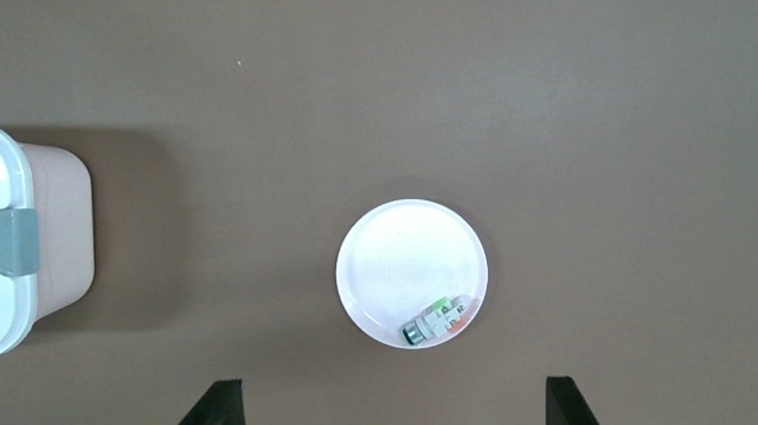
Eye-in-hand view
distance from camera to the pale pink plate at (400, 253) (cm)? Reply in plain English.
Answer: The pale pink plate at (400, 253) has a depth from the camera of 64.2 centimetres.
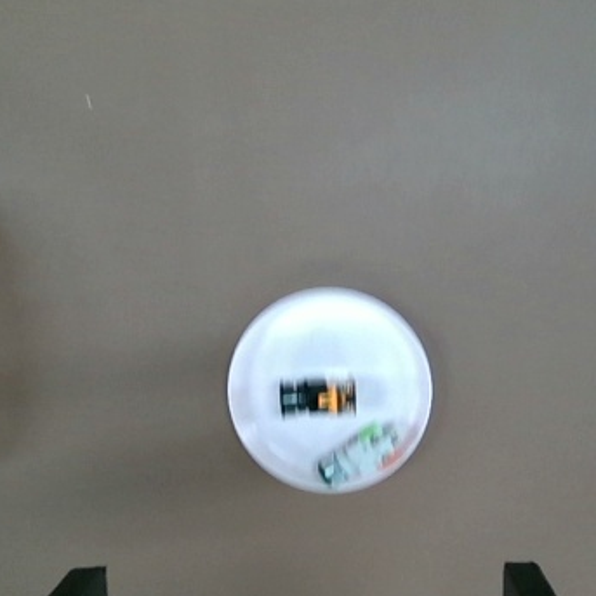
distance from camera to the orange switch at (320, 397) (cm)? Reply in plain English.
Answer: The orange switch at (320, 397) has a depth from the camera of 62.5 centimetres.
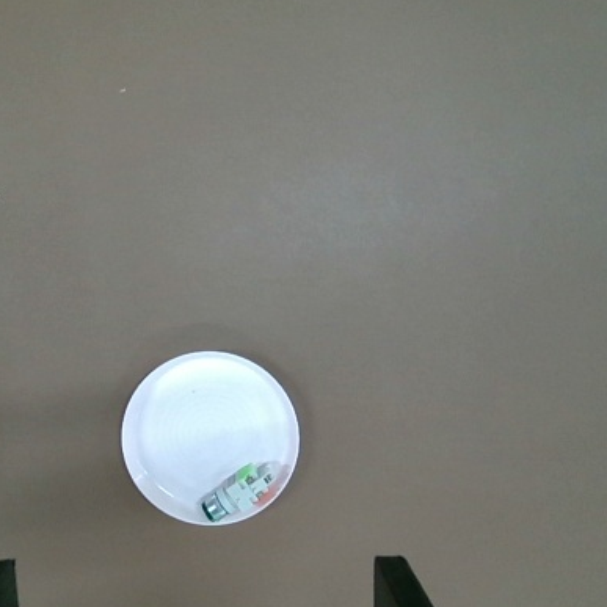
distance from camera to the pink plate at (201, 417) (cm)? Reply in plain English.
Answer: The pink plate at (201, 417) has a depth from the camera of 64.5 centimetres.
